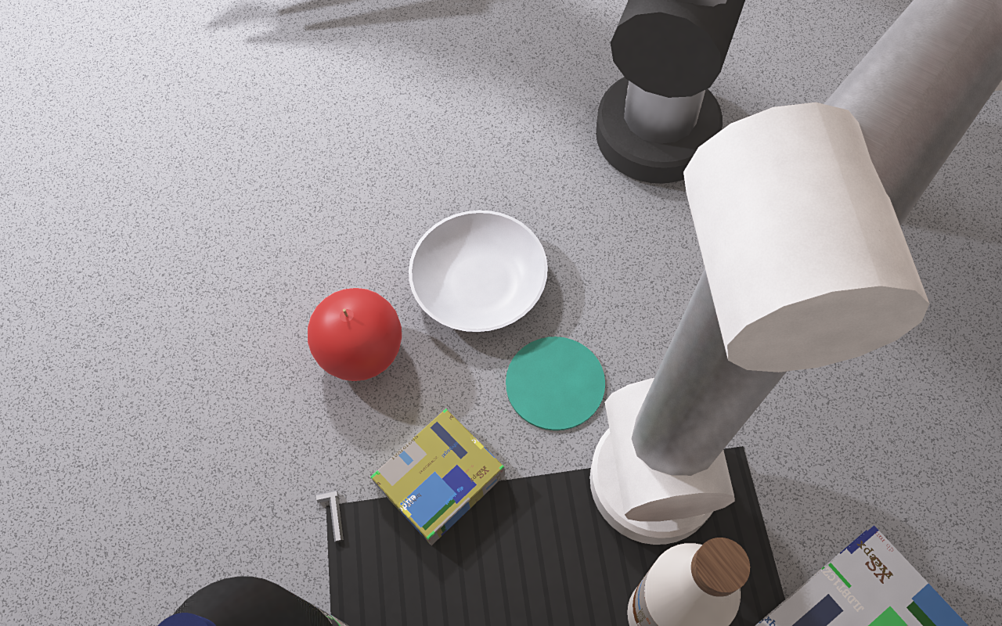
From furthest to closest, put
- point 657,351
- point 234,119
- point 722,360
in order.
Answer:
1. point 234,119
2. point 657,351
3. point 722,360

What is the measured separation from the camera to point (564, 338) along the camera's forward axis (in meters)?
0.789

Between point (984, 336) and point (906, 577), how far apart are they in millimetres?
251

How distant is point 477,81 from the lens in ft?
3.065

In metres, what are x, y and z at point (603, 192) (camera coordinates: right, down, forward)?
(0.104, -0.124, 0.864)

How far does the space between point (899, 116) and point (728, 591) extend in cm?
26.3

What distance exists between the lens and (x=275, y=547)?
2.350 ft

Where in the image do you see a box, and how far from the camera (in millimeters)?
(438, 476), 711 millimeters

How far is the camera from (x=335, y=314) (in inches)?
28.62

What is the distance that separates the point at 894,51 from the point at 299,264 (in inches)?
23.00

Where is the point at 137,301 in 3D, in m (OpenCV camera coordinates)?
(-0.355, -0.011, 0.826)

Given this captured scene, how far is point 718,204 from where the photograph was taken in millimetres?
363

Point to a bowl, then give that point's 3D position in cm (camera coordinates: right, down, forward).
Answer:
[477, 271], at (-2.2, -4.1, 82.4)

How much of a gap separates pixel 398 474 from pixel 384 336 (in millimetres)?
118

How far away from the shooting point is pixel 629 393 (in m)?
0.635

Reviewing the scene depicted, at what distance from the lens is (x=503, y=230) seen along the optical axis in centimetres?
82.8

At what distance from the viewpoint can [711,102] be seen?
86.7cm

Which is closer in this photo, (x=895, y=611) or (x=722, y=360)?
(x=722, y=360)

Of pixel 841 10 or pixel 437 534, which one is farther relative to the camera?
pixel 841 10
